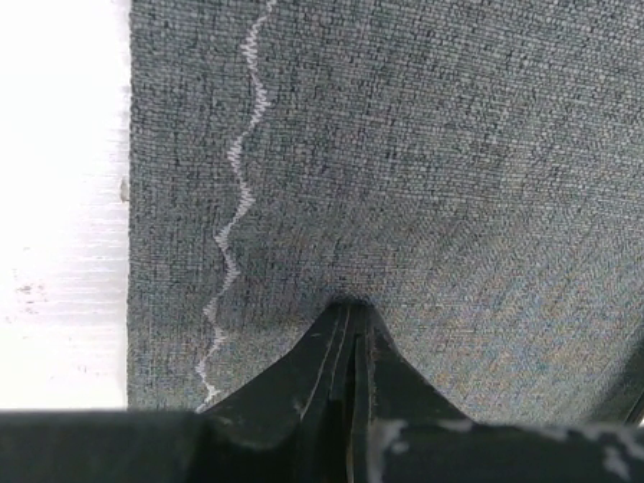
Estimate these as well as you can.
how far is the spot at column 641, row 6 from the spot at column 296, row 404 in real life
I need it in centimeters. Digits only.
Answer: 9.6
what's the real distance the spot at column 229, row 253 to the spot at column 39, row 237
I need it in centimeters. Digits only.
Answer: 3.7
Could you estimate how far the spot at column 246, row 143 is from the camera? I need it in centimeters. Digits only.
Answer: 10.8
